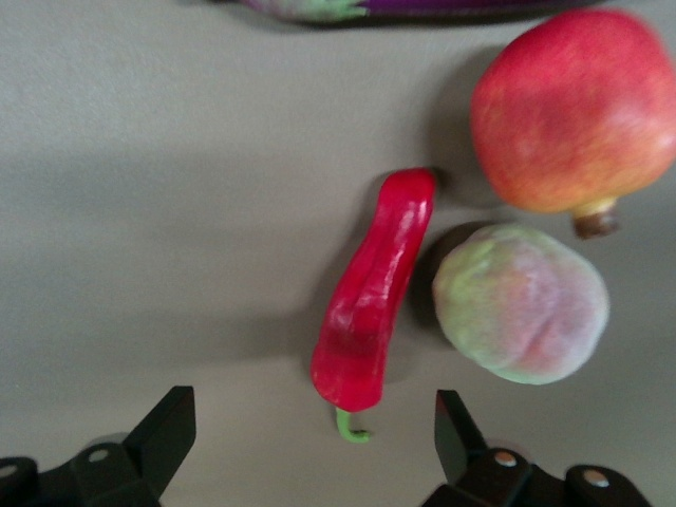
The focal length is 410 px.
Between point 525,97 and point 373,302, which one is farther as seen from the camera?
point 373,302

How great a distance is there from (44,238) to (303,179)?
14.0cm

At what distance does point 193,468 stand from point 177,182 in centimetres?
19.0

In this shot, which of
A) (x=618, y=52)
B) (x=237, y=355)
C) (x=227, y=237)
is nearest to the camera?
(x=618, y=52)

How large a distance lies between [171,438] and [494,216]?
0.599ft

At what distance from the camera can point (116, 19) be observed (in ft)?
0.594

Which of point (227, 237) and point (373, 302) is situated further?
point (227, 237)

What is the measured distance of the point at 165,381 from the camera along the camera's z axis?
24.7 cm

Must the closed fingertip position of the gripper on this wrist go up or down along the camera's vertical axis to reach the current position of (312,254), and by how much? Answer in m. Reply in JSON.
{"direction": "up", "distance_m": 0.064}

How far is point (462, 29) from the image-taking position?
18.7 cm

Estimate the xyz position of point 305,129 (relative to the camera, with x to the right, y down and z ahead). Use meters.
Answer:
(-0.017, -0.063, 0.200)

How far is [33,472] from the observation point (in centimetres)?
10.3

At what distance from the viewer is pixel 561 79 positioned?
0.465 ft

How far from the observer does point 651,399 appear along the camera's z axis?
0.269 meters

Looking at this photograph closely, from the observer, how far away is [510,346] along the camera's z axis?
0.177 meters

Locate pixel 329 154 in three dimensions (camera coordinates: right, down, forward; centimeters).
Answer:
(-0.6, -5.2, 20.5)

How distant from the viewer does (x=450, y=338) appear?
0.201m

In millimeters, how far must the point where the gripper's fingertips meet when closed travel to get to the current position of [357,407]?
57

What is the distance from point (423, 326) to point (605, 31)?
161mm

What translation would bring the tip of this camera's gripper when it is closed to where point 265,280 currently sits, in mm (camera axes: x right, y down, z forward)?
(-31, -50, 62)

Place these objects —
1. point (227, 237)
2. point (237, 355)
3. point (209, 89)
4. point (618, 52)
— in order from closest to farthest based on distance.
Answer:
point (618, 52)
point (209, 89)
point (227, 237)
point (237, 355)

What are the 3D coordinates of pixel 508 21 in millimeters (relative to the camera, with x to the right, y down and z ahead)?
(77, -109, 187)

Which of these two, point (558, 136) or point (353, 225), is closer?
point (558, 136)

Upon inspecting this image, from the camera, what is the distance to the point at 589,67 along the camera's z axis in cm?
13.8

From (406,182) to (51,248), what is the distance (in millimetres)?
189

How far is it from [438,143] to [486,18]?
0.191 feet

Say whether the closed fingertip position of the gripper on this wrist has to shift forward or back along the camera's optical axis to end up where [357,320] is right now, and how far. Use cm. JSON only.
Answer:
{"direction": "forward", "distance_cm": 3.1}
